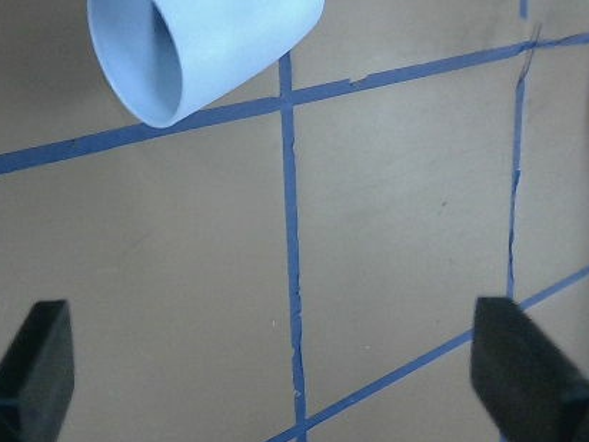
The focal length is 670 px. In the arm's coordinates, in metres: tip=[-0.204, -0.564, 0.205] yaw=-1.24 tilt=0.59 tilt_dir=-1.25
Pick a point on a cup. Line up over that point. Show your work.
Cup: pixel (190, 19)
Spot straight below the gripper: (17, 152)
Offset right in the image ≈ 0.059 m
Offset up in the image ≈ 0.064 m
Image right, in the arm's axes = (cos(yaw), sin(yaw)) = (cos(-1.24), sin(-1.24)) = (0.325, -0.946)
Image up, in the arm's axes = (-sin(yaw), cos(yaw)) = (0.946, 0.325)
Move = offset right · image right + offset up · image up = 0.059 · (0.325, -0.946) + 0.064 · (0.946, 0.325) = (0.080, -0.035) m
Target = tip + move = (-0.204, -0.564) + (0.080, -0.035) = (-0.124, -0.599) m
Length of the move = √(0.080² + (-0.035)²) = 0.087 m
Lined up before the move (within 0.02 m)? 0.087 ≥ 0.02, so no
